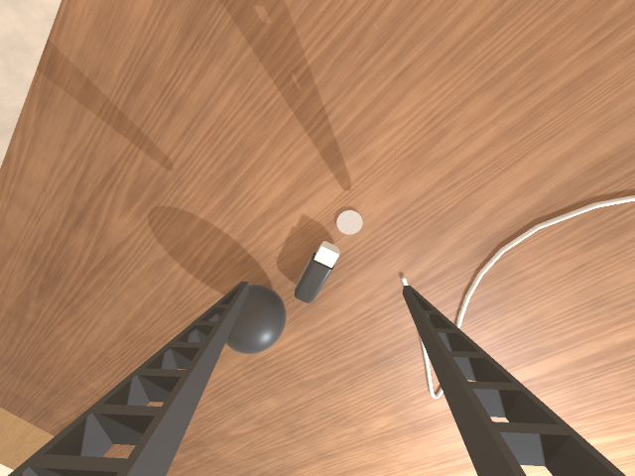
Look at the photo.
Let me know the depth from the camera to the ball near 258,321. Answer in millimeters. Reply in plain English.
Depth: 173 millimetres.
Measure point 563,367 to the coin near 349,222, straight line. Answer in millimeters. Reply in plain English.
254 millimetres or so.
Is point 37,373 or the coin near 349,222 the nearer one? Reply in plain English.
The coin near 349,222 is closer.
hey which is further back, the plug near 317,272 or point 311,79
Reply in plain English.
The plug near 317,272 lies farther out.
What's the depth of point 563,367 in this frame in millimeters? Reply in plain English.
Roughly 221 millimetres from the viewpoint.
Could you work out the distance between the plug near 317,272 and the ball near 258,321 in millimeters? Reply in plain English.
~58 millimetres
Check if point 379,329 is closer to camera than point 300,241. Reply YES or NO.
NO
